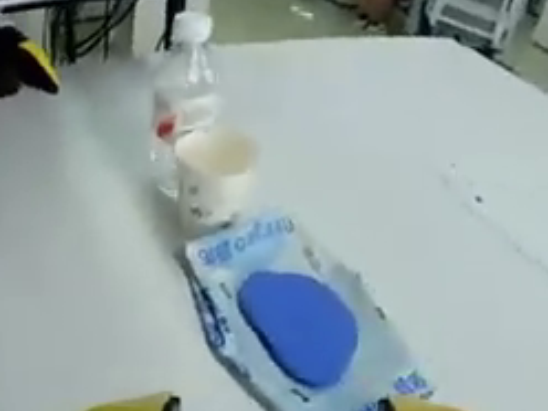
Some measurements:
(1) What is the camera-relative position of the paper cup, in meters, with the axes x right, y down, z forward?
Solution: [-0.048, -0.032, 0.378]
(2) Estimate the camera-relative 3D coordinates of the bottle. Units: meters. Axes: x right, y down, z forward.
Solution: [-0.074, -0.095, 0.383]
